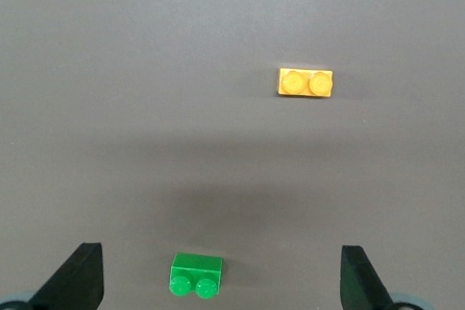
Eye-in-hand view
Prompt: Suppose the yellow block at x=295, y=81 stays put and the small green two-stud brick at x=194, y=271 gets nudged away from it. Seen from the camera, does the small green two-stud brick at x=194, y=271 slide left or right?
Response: left

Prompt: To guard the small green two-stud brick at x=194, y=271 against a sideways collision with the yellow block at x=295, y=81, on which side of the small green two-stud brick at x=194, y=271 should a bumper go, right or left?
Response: right

